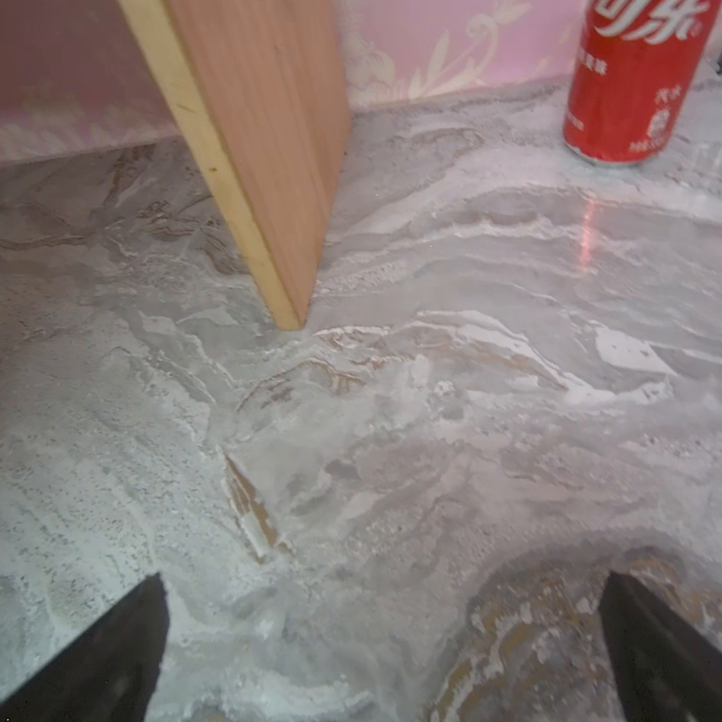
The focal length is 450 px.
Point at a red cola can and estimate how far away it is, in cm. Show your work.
Position in the image: (640, 63)
Endpoints: (579, 42), (698, 67)
Apparent span = √((698 - 579)² + (67 - 42)²) = 122 px
Actual span ≈ 6.4 cm
Distance from the camera = focal length · actual span / apparent span = 450 · 6.4 / 122 = 23.6 cm
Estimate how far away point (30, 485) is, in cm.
21.7
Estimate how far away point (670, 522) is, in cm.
17.2
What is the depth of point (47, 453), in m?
0.227
